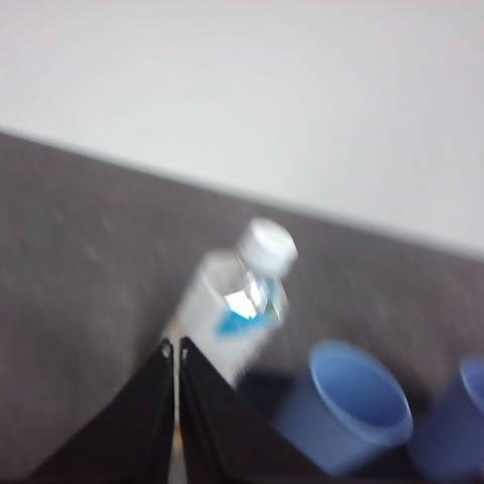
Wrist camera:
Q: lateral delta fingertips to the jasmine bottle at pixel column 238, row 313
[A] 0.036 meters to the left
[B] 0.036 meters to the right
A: B
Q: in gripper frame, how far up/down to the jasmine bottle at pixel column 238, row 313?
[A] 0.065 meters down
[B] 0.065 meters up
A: A
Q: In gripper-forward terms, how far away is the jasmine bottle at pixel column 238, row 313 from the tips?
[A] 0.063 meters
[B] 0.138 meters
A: B
